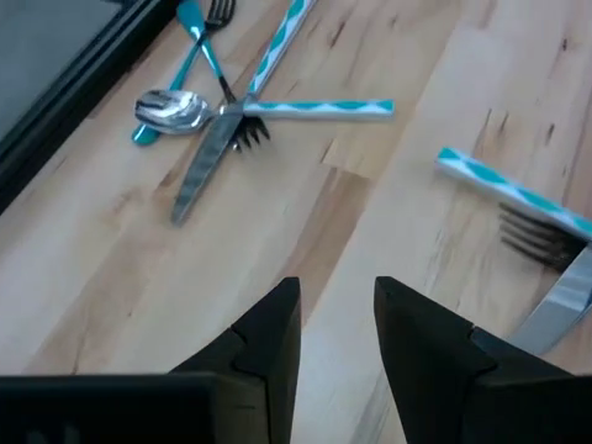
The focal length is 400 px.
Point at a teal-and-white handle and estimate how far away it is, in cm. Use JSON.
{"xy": [353, 110], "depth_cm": 26.0}
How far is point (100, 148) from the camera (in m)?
0.290
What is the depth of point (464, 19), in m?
0.295
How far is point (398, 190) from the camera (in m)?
0.238
